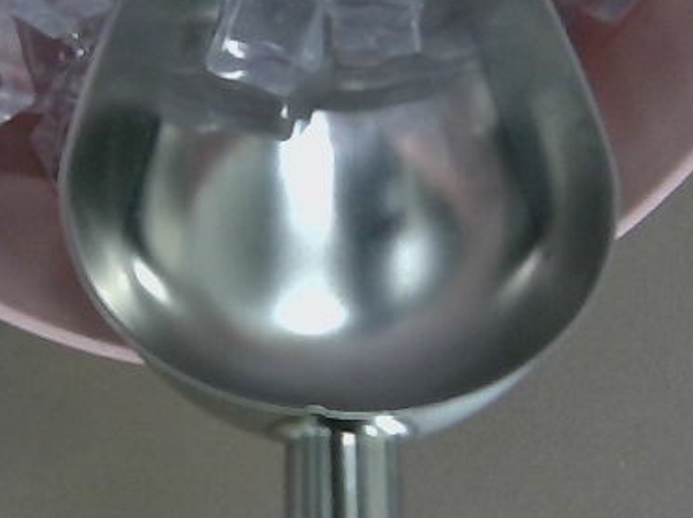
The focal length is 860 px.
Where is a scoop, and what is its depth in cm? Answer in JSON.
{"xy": [344, 260], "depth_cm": 15.3}
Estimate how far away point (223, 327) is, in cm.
14.6
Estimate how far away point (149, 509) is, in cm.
27.0
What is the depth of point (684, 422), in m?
0.271
